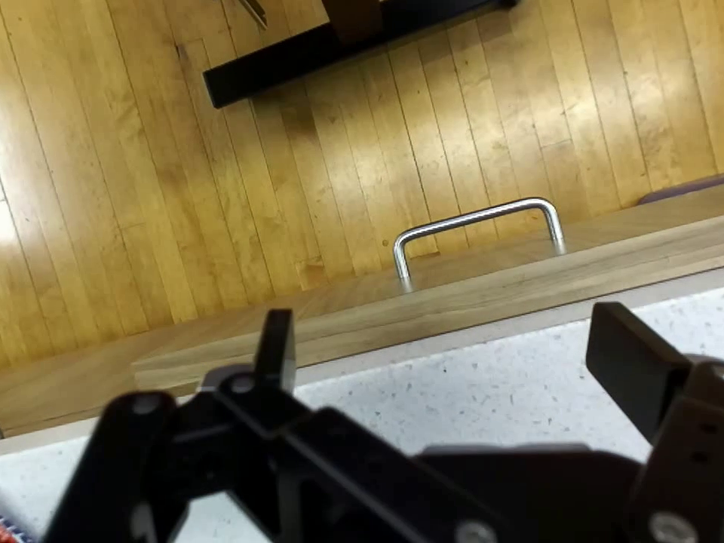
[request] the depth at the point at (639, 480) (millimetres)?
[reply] Depth: 80mm.
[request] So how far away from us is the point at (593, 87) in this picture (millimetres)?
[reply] The camera is 1018mm from the point at (593, 87).
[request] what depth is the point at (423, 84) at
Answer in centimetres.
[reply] The camera is 104.9cm from the point at (423, 84).
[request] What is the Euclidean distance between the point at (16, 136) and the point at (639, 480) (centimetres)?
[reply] approx 142.1cm
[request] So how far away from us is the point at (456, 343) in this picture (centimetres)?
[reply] Around 26.1cm.
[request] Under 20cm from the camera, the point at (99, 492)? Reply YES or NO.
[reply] YES
